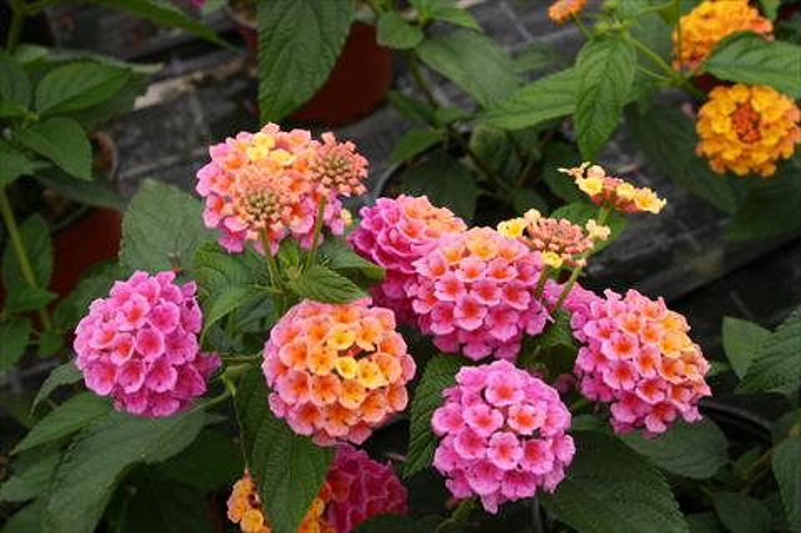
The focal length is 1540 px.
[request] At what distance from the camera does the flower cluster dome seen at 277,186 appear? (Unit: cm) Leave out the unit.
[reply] 43.6
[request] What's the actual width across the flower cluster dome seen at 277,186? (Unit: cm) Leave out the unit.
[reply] 4.7
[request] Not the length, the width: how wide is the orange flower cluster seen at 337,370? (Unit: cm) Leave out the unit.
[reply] 4.2
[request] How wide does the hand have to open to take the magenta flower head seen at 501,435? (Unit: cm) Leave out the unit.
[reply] 4.0
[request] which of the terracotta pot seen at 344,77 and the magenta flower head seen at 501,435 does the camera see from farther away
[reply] terracotta pot
